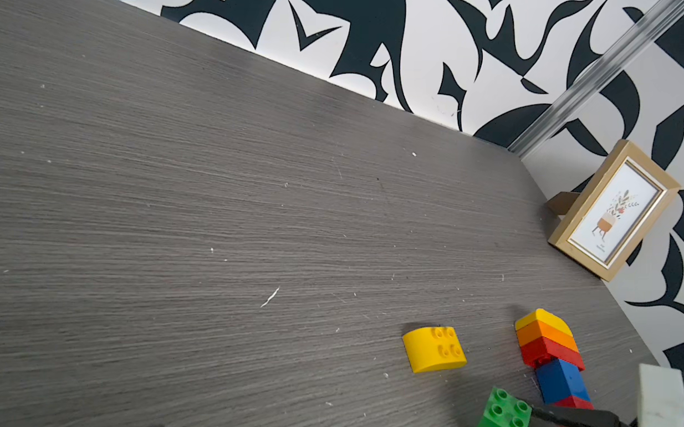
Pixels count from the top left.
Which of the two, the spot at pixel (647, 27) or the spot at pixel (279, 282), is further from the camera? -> spot at pixel (647, 27)
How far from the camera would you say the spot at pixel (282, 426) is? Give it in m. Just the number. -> 0.235
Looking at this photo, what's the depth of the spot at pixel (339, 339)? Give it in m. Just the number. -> 0.300
